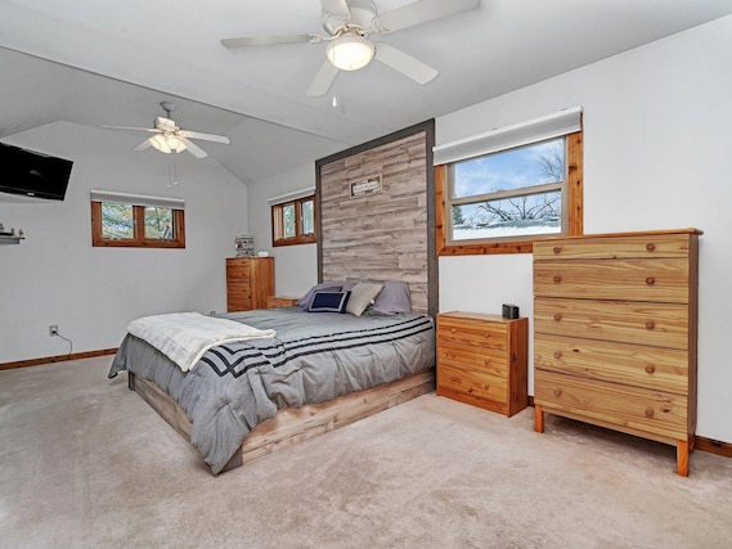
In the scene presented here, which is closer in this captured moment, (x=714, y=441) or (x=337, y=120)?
(x=714, y=441)

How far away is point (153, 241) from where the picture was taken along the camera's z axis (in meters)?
5.46

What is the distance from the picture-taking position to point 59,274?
15.1 feet

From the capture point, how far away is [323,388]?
249 centimetres

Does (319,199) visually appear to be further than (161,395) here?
Yes

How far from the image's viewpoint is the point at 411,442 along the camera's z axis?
96.1 inches

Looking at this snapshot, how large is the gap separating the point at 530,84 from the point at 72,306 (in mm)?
5384

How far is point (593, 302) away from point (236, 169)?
529cm

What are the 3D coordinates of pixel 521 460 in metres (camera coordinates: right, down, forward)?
(0.86, 1.03, 2.21)

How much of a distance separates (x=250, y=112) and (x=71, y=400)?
2.84m

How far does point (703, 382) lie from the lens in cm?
234

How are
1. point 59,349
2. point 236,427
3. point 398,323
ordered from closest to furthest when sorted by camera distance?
point 236,427
point 398,323
point 59,349

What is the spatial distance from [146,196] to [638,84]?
17.7ft

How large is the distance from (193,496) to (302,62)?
259 centimetres

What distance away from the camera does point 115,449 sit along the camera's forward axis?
7.73 ft

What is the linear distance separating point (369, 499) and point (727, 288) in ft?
7.45

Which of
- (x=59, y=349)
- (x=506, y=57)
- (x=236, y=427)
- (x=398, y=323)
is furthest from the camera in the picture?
(x=59, y=349)

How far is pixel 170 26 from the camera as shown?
2.16 meters

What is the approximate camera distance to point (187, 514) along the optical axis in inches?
68.7

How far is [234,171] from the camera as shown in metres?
6.13

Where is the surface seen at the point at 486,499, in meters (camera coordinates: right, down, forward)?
(0.56, 1.05, 1.85)

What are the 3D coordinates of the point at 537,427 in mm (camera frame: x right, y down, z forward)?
(1105, 989, 2575)
